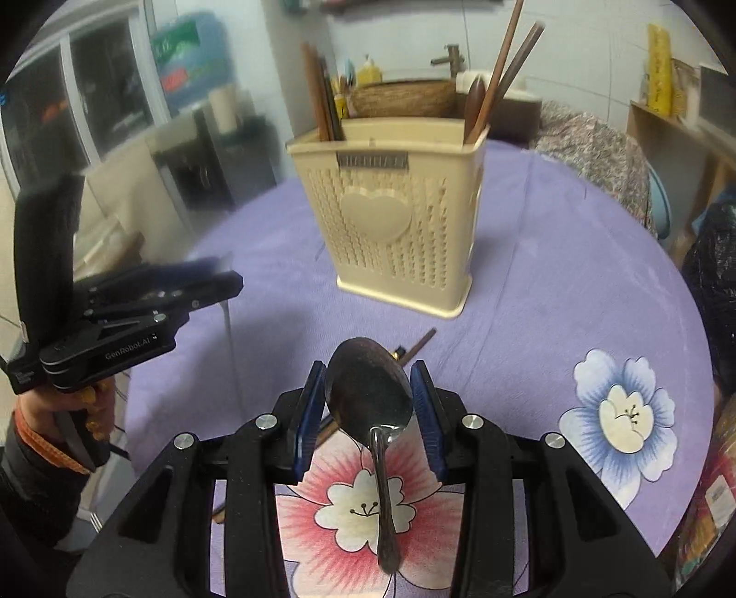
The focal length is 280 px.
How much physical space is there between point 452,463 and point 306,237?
1.148 feet

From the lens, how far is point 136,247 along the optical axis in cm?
52.3

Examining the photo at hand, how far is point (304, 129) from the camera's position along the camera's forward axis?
94.0 cm

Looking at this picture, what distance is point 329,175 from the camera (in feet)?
0.63

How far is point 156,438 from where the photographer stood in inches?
7.67

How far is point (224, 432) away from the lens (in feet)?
0.66

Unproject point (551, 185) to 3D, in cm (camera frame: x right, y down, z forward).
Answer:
(30.2, -18.4, 37.1)

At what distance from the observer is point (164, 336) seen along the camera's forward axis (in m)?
0.11

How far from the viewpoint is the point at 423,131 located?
7.70 inches

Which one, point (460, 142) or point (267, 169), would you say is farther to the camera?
point (267, 169)

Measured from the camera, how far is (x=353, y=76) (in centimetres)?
94.8

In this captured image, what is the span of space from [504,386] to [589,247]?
0.23 meters

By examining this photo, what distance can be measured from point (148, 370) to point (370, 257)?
0.29m

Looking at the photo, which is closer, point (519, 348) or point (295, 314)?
point (519, 348)

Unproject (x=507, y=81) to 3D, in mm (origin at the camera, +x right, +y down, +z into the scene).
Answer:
(92, -142, 129)

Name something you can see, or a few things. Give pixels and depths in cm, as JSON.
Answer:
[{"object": "metal spoon", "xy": [370, 391], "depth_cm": 10.6}, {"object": "cream perforated utensil holder", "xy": [396, 221], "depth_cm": 19.5}]

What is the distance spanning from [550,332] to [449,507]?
168 mm

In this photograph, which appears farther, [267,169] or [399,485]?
[267,169]
